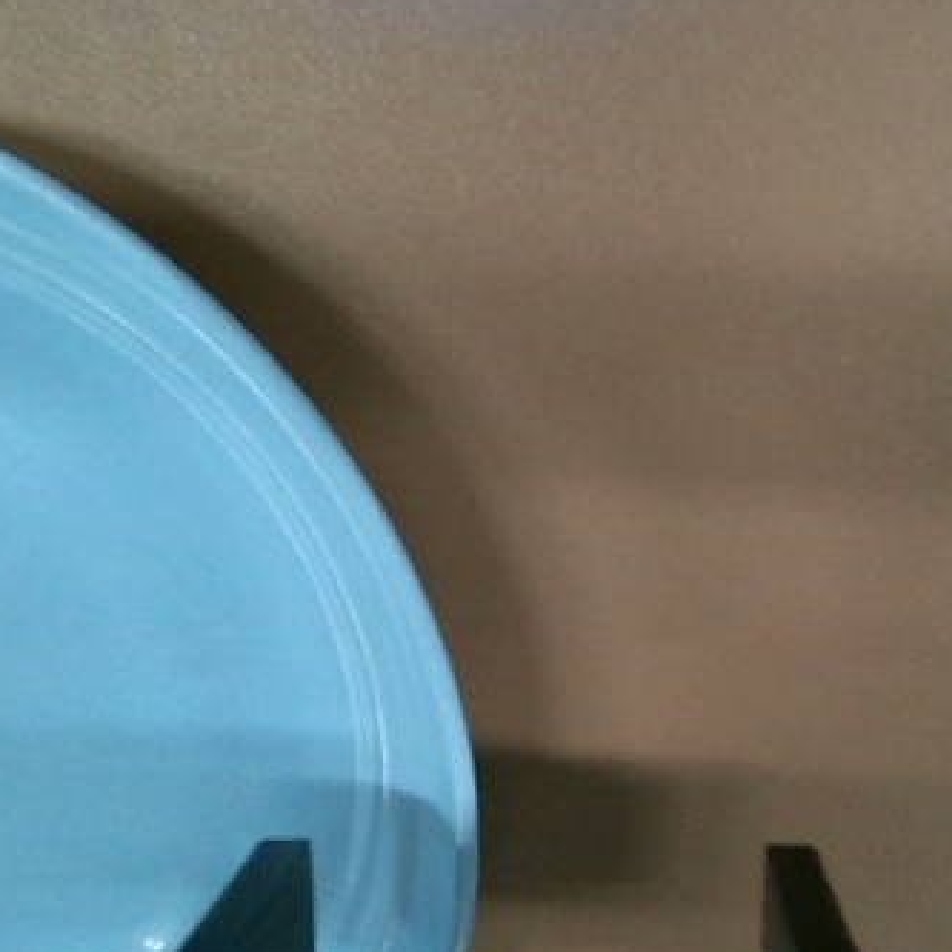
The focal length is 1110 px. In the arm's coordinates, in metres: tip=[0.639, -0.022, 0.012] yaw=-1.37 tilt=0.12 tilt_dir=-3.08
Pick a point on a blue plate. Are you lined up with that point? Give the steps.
Blue plate: at (61, 610)
Going straight down, the gripper lands at: (553, 839)
Gap right in the image: about -0.072 m
Gap up in the image: about 0.042 m
Image right, in the arm's axes = (cos(yaw), sin(yaw)) = (cos(-1.37), sin(-1.37)) = (0.199, -0.980)
Image up, in the arm's axes = (-sin(yaw), cos(yaw)) = (0.980, 0.199)
Move = gap right * image right + gap up * image up = -0.072 * (0.199, -0.980) + 0.042 * (0.980, 0.199) = (0.027, 0.079) m
New position = tip + move = (0.639, -0.022) + (0.027, 0.079) = (0.666, 0.057) m
Length of the move = sqrt(0.027^2 + 0.079^2) = 0.083 m
Lined up (within 0.02 m)? 0.083 >= 0.02, so no
